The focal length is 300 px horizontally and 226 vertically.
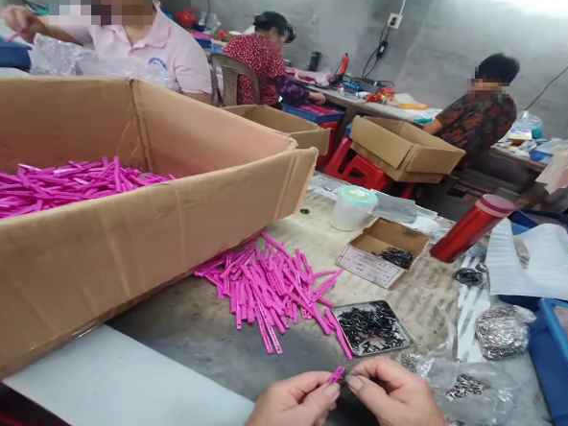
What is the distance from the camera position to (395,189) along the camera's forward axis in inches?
86.26

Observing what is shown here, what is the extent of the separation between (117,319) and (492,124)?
190.9 centimetres

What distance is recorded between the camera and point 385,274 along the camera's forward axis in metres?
0.468

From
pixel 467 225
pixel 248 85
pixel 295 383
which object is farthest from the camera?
pixel 248 85

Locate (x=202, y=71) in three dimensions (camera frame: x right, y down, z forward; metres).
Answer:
(-0.275, -0.650, 1.243)

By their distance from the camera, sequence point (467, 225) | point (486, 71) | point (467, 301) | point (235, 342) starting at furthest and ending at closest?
1. point (486, 71)
2. point (467, 225)
3. point (467, 301)
4. point (235, 342)

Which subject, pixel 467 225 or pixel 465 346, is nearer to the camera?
pixel 465 346

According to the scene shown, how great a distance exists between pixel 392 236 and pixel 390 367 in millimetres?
405

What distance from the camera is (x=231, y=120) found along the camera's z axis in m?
0.483

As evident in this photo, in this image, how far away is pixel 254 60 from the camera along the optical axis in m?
2.030

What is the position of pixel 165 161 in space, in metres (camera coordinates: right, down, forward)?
(-0.216, -0.122, 0.624)

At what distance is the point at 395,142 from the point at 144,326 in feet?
4.421

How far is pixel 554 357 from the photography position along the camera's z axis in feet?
1.078

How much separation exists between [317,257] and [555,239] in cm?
52.7

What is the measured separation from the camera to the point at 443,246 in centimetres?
58.2

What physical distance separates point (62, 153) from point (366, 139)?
51.42 inches

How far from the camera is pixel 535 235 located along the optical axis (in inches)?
23.98

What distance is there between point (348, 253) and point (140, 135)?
457 mm

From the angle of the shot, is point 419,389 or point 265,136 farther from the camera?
point 265,136

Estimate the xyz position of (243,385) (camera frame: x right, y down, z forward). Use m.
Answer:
(-0.045, 0.251, 0.297)

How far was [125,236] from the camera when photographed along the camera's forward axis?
0.242 meters

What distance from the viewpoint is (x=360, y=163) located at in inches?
64.33
